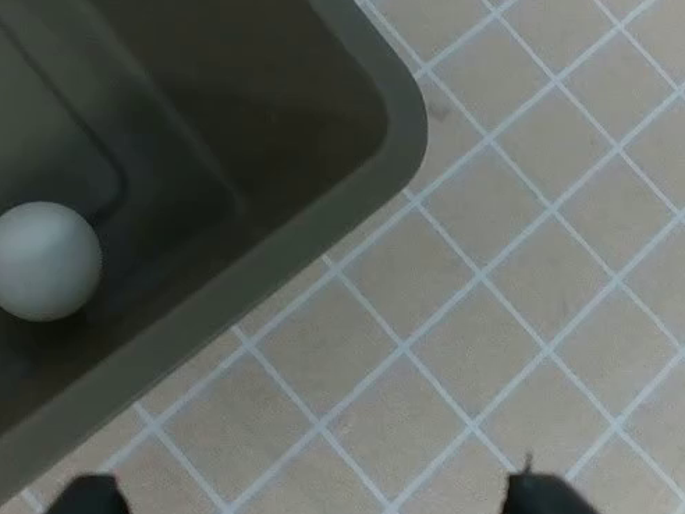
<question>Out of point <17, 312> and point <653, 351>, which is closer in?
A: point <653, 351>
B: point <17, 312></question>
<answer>B</answer>
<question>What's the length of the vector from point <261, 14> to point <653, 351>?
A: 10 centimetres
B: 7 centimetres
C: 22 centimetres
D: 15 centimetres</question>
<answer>C</answer>
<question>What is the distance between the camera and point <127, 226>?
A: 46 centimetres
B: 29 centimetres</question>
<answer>A</answer>
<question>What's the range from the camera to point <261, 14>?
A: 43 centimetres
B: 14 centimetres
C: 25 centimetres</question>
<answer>A</answer>
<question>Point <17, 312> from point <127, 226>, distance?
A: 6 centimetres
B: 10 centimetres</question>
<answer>A</answer>
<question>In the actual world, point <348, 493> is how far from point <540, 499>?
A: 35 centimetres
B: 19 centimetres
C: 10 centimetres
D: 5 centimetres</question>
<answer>A</answer>
